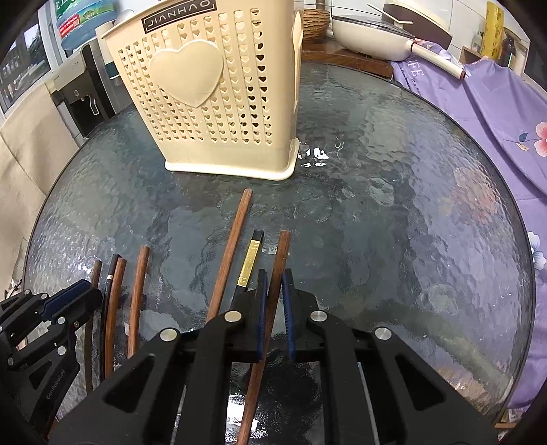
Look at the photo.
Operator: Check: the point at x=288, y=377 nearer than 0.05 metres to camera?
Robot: nope
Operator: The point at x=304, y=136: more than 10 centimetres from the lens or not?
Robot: yep
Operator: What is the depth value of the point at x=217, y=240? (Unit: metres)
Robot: 0.150 metres.
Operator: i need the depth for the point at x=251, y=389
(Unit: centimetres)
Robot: It's about 9.2 centimetres away.
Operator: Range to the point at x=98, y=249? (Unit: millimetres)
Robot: Roughly 150 millimetres.
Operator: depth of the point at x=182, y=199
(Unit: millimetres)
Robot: Around 174 millimetres.
